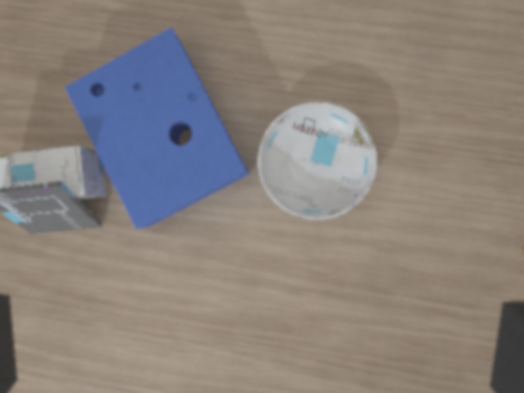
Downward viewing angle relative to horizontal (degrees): 87
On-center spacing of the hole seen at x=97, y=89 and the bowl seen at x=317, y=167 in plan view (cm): 19.0
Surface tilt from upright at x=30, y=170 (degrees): 90
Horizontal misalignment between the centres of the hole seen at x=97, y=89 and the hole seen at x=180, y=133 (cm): 7.9
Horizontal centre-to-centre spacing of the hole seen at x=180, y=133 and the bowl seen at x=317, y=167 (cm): 11.3
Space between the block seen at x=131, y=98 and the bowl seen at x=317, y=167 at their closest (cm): 0.9
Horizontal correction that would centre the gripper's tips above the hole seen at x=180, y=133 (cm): 11.8
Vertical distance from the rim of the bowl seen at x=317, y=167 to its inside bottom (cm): 2.3
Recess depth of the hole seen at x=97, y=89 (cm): 1.4
